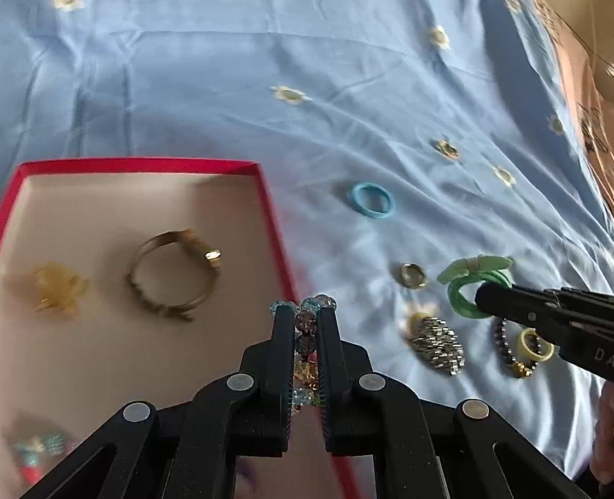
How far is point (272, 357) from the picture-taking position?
0.09 meters

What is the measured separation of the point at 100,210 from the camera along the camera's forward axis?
0.23m

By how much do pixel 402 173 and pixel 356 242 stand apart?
11.5cm

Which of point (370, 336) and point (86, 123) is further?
point (86, 123)

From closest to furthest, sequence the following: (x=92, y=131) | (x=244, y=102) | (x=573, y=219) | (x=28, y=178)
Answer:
1. (x=28, y=178)
2. (x=92, y=131)
3. (x=244, y=102)
4. (x=573, y=219)

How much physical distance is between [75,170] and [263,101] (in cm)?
22.7

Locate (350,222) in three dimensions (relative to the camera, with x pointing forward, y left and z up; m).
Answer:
(0.296, -0.038, 0.024)

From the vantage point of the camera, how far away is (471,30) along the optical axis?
0.52m

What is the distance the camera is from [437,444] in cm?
6.8

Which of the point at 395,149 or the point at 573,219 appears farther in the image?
the point at 573,219

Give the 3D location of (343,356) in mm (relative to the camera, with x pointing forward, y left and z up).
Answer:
(93, -10, -30)

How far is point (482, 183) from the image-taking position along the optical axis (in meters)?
0.40

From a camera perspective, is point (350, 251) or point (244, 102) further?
point (244, 102)

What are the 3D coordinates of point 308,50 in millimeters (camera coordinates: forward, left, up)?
(417, -2, 279)

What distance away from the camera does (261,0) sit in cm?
37.7

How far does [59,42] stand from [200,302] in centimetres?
36.6

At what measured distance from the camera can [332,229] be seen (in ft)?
0.94

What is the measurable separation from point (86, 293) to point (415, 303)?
0.25 m

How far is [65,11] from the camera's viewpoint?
24.7 cm

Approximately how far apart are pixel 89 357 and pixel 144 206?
12.7cm

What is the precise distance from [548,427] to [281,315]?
26.3 centimetres

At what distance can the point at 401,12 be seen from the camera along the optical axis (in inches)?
17.90

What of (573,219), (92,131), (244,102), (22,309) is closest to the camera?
(22,309)
